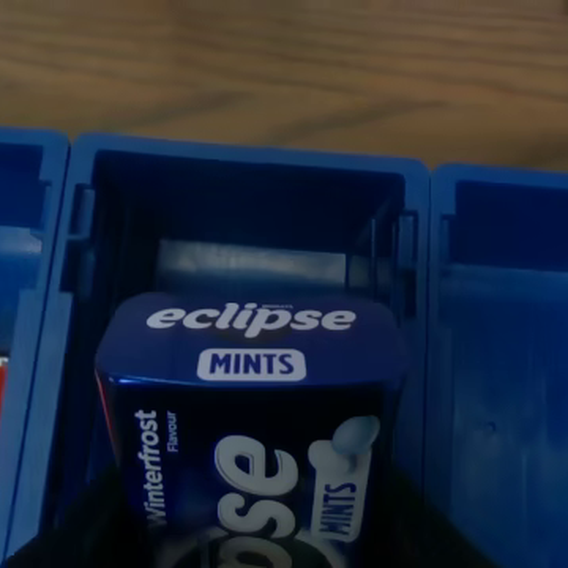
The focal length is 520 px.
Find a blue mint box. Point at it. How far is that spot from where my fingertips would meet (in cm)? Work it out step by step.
Where the fingertips would meet: at (265, 447), depth ≈ 9.9 cm
Blue mint box: at (251, 387), depth ≈ 5.7 cm
Ahead = object depth − fingertip depth = 5.7 − 9.9 = -4.2 cm
Right of the fingertips ≈ -0.2 cm
Down from the fingertips ≈ -2.0 cm
Straight-line distance = √(ahead² + right² + down²) = √((-4.2)² + (-0.2)² + (-2.0)²) = 4.7 cm
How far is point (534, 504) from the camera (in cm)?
19.9
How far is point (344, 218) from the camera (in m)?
0.177
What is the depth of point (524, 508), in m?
0.199
